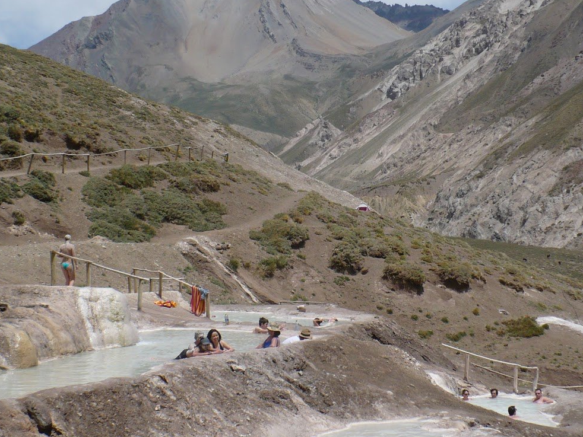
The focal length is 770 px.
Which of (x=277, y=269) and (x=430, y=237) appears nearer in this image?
(x=277, y=269)

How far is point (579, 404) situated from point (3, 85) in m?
46.1

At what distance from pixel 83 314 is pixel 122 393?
6.07 meters

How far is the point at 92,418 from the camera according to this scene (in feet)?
39.9

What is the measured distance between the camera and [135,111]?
6415cm

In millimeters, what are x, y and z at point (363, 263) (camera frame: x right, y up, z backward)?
(3843, -2428, -41266)

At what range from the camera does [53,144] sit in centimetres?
4748

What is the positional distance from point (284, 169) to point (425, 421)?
5349cm

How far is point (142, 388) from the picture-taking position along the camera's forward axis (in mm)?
13255

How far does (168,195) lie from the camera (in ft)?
151

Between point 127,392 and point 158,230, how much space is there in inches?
1180

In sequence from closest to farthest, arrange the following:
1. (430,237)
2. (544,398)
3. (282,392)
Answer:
(282,392) < (544,398) < (430,237)

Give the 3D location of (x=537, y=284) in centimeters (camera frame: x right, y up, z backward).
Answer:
(1462, -394, -4525)

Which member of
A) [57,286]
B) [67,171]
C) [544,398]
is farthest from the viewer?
[67,171]

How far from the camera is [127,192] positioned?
4437cm

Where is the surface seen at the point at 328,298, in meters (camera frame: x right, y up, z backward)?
(1.83, -4.03, -38.53)

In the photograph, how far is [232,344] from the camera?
20031 millimetres

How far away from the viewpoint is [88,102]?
61.6m

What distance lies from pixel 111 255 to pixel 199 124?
1520 inches

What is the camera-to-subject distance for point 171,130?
62.8 m

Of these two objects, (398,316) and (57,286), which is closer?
(57,286)

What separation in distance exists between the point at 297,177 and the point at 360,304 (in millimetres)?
30414

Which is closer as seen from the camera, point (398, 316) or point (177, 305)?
point (177, 305)
